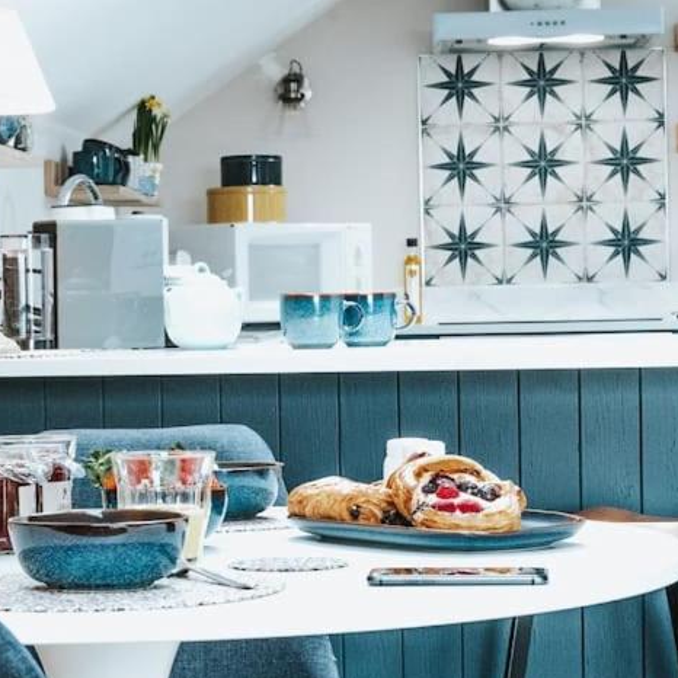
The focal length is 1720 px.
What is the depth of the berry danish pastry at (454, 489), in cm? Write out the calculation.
Endpoints: (385, 489), (524, 494)
Actual size: about 13.9 cm
Size in pixels = sqrt((524 - 385)^2 + (494 - 489)^2) = 139 px
Depth = focal length * actual size / size in pixels = 1720 * 13.9 / 139 = 172.0 cm
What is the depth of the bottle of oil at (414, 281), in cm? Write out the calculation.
Endpoints: (413, 237), (413, 325)
Actual size: about 31.9 cm
Size in pixels = 325 - 237 = 88 px
Depth = focal length * actual size / size in pixels = 1720 * 31.9 / 88 = 623.5 cm
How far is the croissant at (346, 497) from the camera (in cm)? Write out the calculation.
Endpoints: (287, 507), (403, 516)
Actual size: about 12.2 cm
Size in pixels = sqrt((403 - 287)^2 + (516 - 507)^2) = 116 px
Depth = focal length * actual size / size in pixels = 1720 * 12.2 / 116 = 180.9 cm
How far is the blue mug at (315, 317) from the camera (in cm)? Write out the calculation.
Endpoints: (280, 321), (342, 321)
Actual size: about 10.4 cm
Size in pixels = 342 - 280 = 62 px
Depth = focal length * actual size / size in pixels = 1720 * 10.4 / 62 = 288.5 cm
